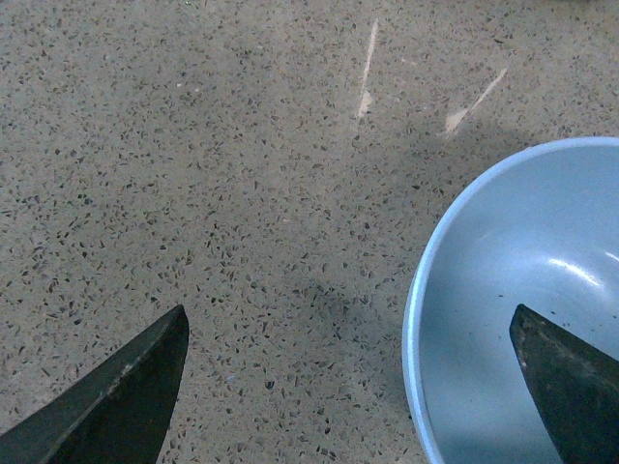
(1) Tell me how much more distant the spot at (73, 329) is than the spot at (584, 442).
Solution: It's 7.0 cm farther away.
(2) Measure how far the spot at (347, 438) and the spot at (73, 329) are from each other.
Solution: Around 11.2 cm.
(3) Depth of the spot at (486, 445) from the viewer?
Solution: Depth: 14.1 cm.
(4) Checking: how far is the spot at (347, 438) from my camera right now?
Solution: 14.1 cm.
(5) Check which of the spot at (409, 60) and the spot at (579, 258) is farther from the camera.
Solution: The spot at (409, 60) lies farther out.
